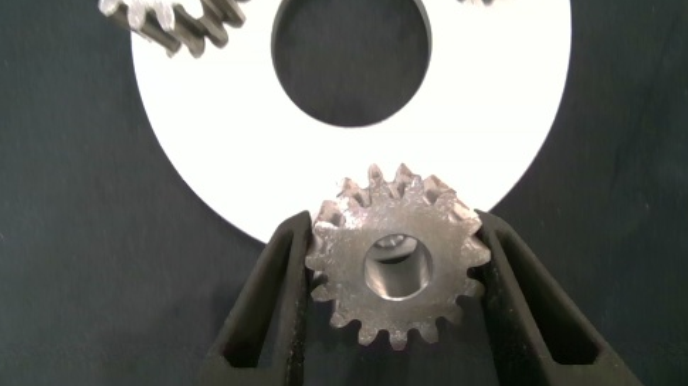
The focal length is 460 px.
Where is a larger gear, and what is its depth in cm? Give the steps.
Location: (386, 295)
Endpoints: (322, 205), (462, 309)
Apparent size = sqrt((462 - 322)^2 + (309 - 205)^2) = 174 px
Actual size: about 3.9 cm
Depth = focal length * actual size / apparent size = 460 * 3.9 / 174 = 10.3 cm
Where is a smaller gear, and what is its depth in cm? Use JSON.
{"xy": [175, 20], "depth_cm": 11.1}
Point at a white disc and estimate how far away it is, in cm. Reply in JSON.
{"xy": [263, 161], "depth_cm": 15.0}
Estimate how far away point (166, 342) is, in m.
0.169
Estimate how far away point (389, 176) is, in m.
0.149
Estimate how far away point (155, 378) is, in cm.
17.2
